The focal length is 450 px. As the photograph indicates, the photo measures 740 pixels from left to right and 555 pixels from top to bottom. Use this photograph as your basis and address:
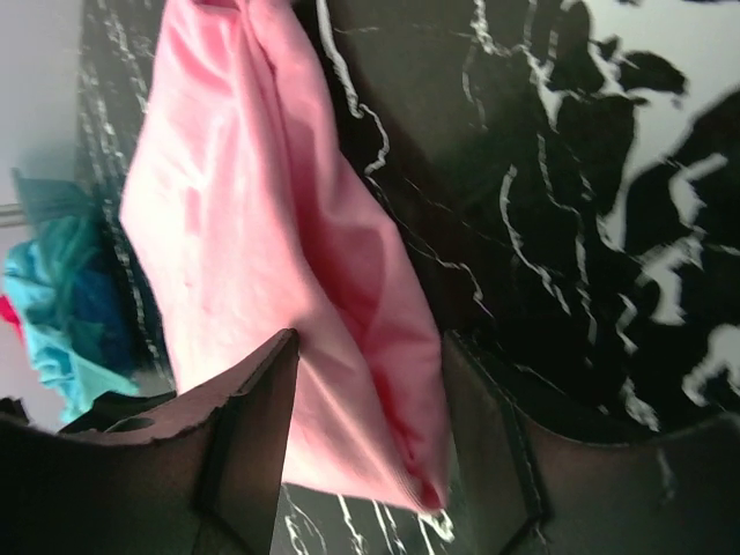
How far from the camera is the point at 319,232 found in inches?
6.18

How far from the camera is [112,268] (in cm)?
64.4

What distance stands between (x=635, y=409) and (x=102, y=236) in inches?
28.20

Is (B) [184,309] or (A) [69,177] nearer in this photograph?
(B) [184,309]

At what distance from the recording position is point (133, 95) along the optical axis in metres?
0.377

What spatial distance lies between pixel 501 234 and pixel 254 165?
0.280 feet

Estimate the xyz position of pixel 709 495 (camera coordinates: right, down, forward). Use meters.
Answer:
(0.028, 0.018, 0.038)

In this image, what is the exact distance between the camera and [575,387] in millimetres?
120

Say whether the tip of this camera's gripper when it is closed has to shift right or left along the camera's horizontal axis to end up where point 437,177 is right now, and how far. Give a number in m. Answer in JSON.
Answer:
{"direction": "right", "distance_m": 0.021}

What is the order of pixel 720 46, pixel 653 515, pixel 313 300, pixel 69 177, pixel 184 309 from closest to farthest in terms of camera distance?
pixel 653 515, pixel 720 46, pixel 313 300, pixel 184 309, pixel 69 177

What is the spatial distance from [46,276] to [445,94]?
2.131ft

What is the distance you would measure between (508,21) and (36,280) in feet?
2.254

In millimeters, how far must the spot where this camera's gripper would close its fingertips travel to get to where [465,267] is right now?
39

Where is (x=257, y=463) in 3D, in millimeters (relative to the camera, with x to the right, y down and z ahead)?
(-26, 40, 99)

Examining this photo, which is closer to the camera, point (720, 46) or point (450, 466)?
point (720, 46)

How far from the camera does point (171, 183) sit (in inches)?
8.65

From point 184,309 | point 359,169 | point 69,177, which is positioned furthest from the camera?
point 69,177

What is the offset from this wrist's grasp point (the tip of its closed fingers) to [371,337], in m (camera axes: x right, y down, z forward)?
(0.001, -0.001, 0.002)

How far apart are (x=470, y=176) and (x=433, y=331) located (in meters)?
0.051

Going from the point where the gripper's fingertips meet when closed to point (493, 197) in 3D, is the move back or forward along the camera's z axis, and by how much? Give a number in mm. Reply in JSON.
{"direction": "back", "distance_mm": 23}

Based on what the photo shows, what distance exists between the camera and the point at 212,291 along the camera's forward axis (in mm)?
203

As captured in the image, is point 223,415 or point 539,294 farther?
point 539,294

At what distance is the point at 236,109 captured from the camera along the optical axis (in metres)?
0.163

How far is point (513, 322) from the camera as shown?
0.131 m

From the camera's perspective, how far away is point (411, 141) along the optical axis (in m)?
0.146

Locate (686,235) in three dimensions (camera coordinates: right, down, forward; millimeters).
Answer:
(64, -10, 92)
